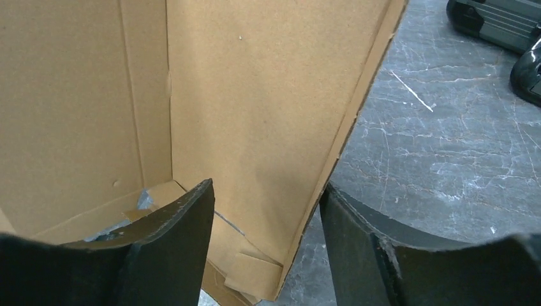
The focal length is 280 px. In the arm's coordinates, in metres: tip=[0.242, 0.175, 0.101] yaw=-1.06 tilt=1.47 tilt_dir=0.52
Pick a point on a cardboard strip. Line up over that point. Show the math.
Cardboard strip: pixel (252, 270)
Spot straight below the gripper: (269, 200)
Gap right in the image: about -0.017 m
Gap up in the image: about -0.029 m
Image right, in the arm's axes = (cos(yaw), sin(yaw)) = (cos(-1.06), sin(-1.06)) = (0.489, -0.872)
Image up, in the arm's axes = (-sin(yaw), cos(yaw)) = (0.872, 0.489)
Move = gap right * image right + gap up * image up = -0.017 * (0.489, -0.872) + (-0.029) * (0.872, 0.489) = (-0.034, 0.001) m
Goal = tip + move = (0.242, 0.175) + (-0.034, 0.001) = (0.208, 0.176) m
Distance to move = sqrt((-0.034)^2 + 0.001^2) = 0.034 m
Lined up to begin with (within 0.02 m)? 0.034 >= 0.02, so no
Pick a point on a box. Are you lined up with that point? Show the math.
Box: pixel (168, 94)
Spot straight below the gripper: (269, 200)
Gap right in the image: about -0.072 m
Gap up in the image: about 0.077 m
Image right, in the arm's axes = (cos(yaw), sin(yaw)) = (cos(-1.06), sin(-1.06)) = (0.489, -0.872)
Image up, in the arm's axes = (-sin(yaw), cos(yaw)) = (0.872, 0.489)
Move = gap right * image right + gap up * image up = -0.072 * (0.489, -0.872) + 0.077 * (0.872, 0.489) = (0.032, 0.100) m
Goal = tip + move = (0.242, 0.175) + (0.032, 0.100) = (0.274, 0.275) m
Distance to move = sqrt(0.032^2 + 0.100^2) = 0.105 m
Lined up (within 0.02 m)? 0.105 >= 0.02, so no
